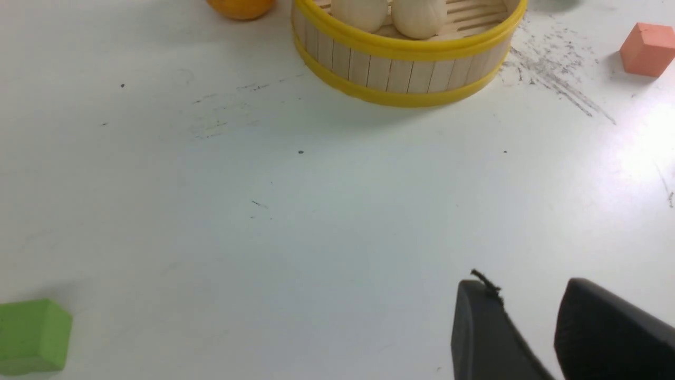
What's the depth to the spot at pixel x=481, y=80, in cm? 43.2 centimetres.
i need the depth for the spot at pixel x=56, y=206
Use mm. 361 millimetres.
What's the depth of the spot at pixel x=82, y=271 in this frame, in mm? 334 millimetres.
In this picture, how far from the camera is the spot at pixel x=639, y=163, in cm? 41.1 centimetres.
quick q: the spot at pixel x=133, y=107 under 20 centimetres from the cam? No.
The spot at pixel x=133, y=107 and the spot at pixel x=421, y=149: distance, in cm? 25.4 centimetres.
